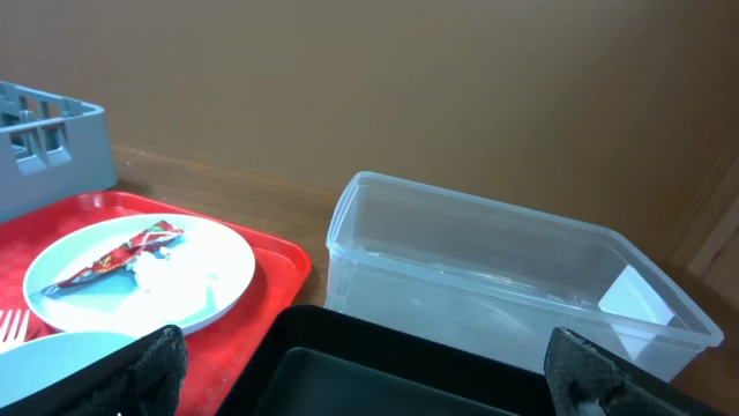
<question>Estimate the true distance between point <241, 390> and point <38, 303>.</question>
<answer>19 centimeters</answer>
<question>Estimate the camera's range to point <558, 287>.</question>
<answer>46 centimeters</answer>
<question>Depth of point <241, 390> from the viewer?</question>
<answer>24 centimeters</answer>
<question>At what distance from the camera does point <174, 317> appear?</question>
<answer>31 centimeters</answer>
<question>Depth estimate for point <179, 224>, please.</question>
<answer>42 centimeters</answer>
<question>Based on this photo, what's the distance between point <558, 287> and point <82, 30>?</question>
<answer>77 centimeters</answer>
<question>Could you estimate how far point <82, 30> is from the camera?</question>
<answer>56 centimeters</answer>
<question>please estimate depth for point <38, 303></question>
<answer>29 centimeters</answer>
